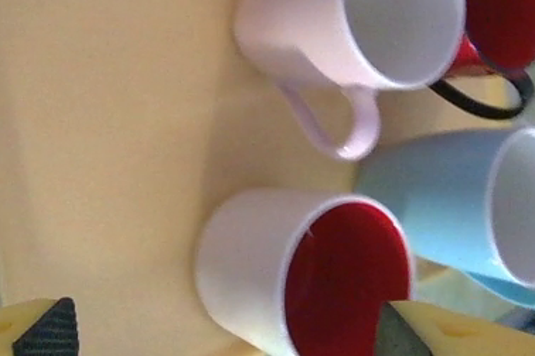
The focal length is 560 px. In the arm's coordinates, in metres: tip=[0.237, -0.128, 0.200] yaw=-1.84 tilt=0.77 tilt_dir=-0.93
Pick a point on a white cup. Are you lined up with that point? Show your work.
White cup: pixel (336, 20)
Going straight down, the gripper lands at: (21, 205)
Offset right in the image ≈ 0.103 m
Offset up in the image ≈ 0.080 m
Image right, in the arm's axes = (cos(yaw), sin(yaw)) = (cos(-1.84), sin(-1.84)) = (-0.266, -0.964)
Image up, in the arm's axes = (-sin(yaw), cos(yaw)) = (0.964, -0.266)
Move = offset right · image right + offset up · image up = 0.103 · (-0.266, -0.964) + 0.080 · (0.964, -0.266) = (0.050, -0.121) m
New position = tip + move = (0.237, -0.128) + (0.050, -0.121) = (0.287, -0.249) m
Distance to move = √(0.050² + (-0.121)²) = 0.131 m
Lined up (within 0.02 m)? 0.131 ≥ 0.02, so no
